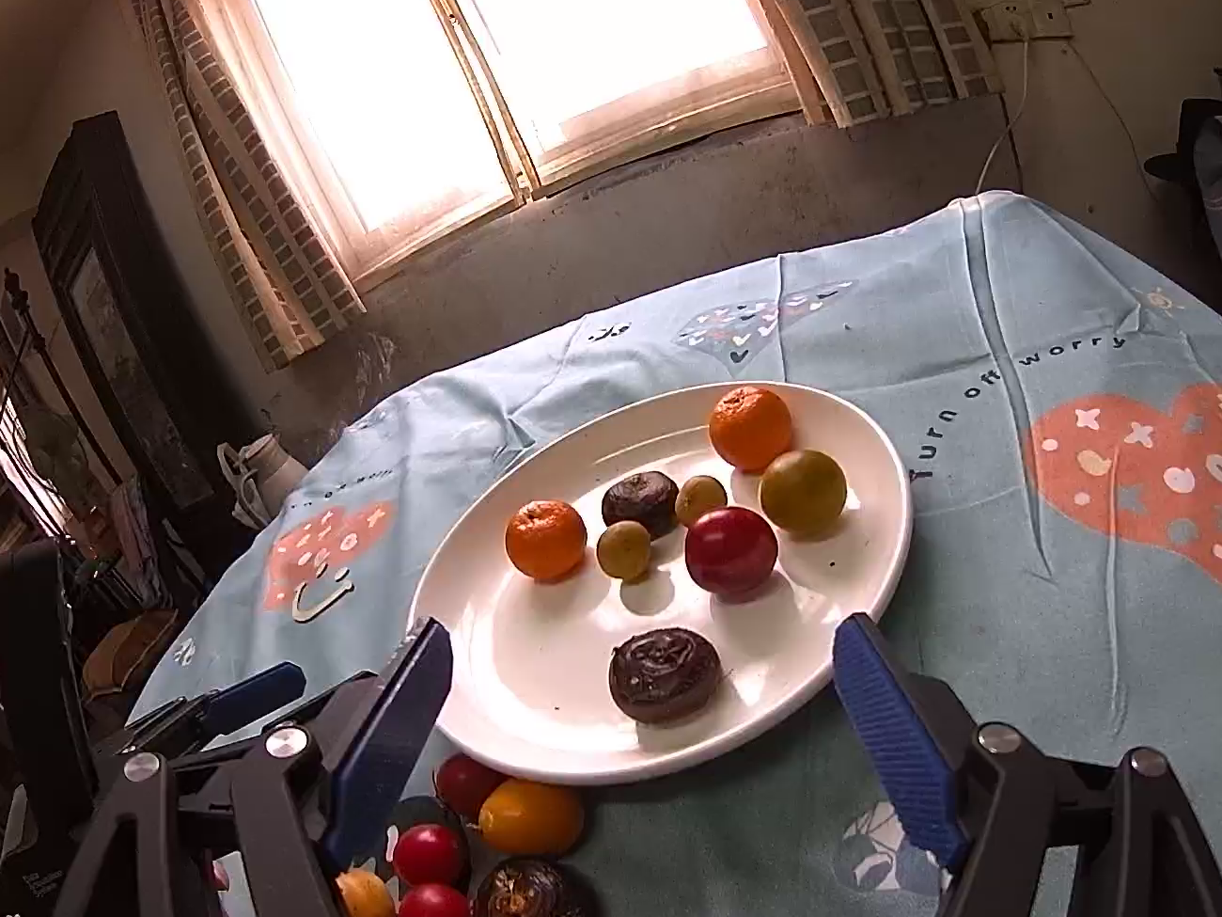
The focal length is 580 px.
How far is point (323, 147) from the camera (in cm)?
106.5
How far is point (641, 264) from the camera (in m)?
1.063
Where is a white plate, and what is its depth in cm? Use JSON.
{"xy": [531, 707], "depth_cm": 23.9}
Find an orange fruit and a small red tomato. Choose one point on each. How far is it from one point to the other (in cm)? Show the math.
Orange fruit: pixel (750, 427), depth ~ 30.0 cm
Small red tomato: pixel (431, 910), depth ~ 15.2 cm
Gap across the image ~ 22.3 cm
Depth gap = 30.0 - 15.2 = 14.8 cm
Total distance = sqrt(gap across the image**2 + depth gap**2) = sqrt(22.3**2 + 14.8**2) = 26.8 cm
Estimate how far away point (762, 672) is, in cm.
21.1
